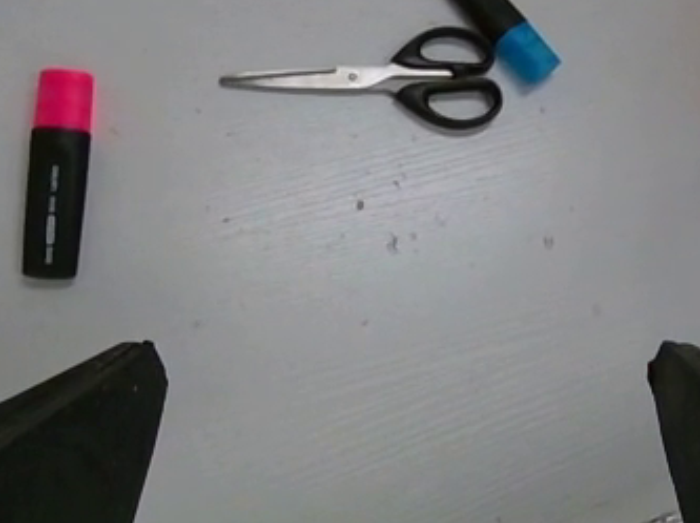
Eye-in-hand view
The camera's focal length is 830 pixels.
Q1. Determine whether the black-handled scissors at pixel (417, 78) or the pink cap at pixel (62, 89) is closer to the camera.
A1. pink cap

Q2. narrower than 2 inches, the pink cap at pixel (62, 89)?
A2. Yes

Q3. How about the pink-capped marker at pixel (62, 131), does it exceed 0.61 inches across?
A3. Yes

Q4. how long is the pink-capped marker at pixel (62, 131) actually, not in the image
Use inches. Digits only.
A4. 4.1

Q5. Find which of the pink-capped marker at pixel (62, 131) and the blue cap at pixel (524, 49) lies farther from the camera.
A5. blue cap

